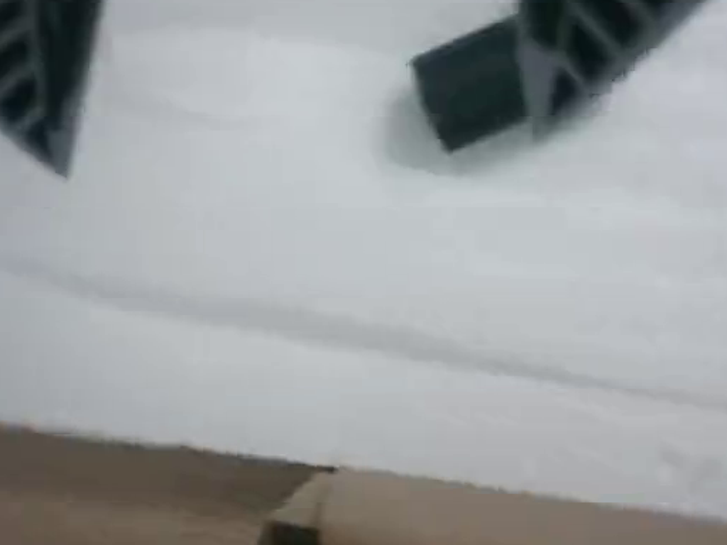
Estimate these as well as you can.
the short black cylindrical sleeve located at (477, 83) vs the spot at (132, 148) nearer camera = the short black cylindrical sleeve located at (477, 83)
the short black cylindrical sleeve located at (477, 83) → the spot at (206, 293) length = 5.2 in
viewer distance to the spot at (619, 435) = 8.8 in
